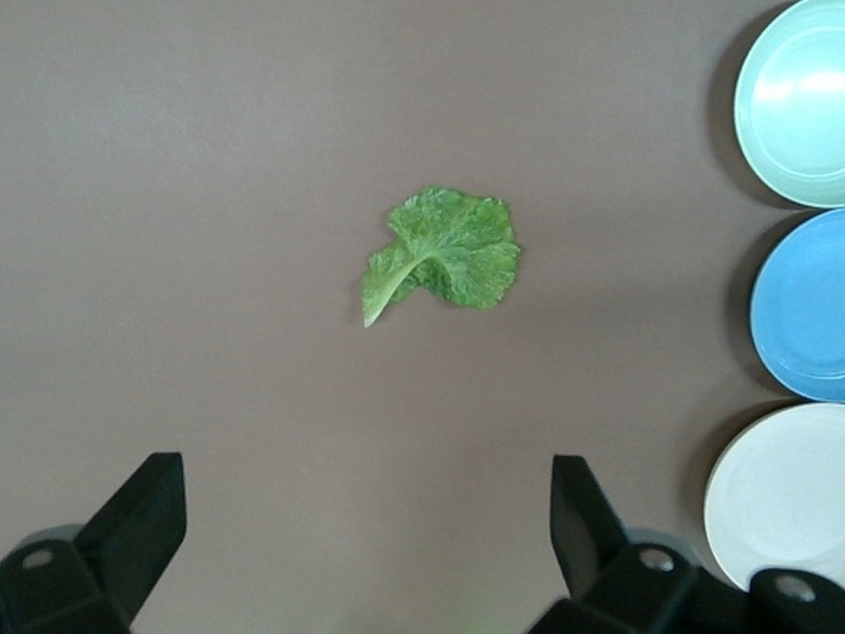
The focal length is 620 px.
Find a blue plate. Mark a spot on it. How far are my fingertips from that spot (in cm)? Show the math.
Where the fingertips would meet: pixel (367, 490), depth ~ 16.4 cm
Blue plate: pixel (836, 289), depth ~ 61.9 cm
Ahead = object depth - fingertip depth = 61.9 - 16.4 = 45.5 cm
Right of the fingertips ~ 44.1 cm
Down from the fingertips ~ -2.8 cm
Straight-line distance = sqrt(ahead**2 + right**2 + down**2) = sqrt(45.5**2 + 44.1**2 + (-2.8)**2) = 63.4 cm
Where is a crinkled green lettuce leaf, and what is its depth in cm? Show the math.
Pixel: (457, 249)
Edge pixels: (370, 261), (514, 239)
Size in the image = sqrt((514 - 370)**2 + (261 - 239)**2) = 146 px
Real size ~ 14.2 cm
Distance from the camera = focal length * real size / size in the image = 620 * 14.2 / 146 = 60.3 cm
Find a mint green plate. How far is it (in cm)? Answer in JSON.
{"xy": [824, 103], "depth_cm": 58.7}
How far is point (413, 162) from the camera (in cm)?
60.2
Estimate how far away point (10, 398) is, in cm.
63.5
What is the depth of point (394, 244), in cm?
61.2
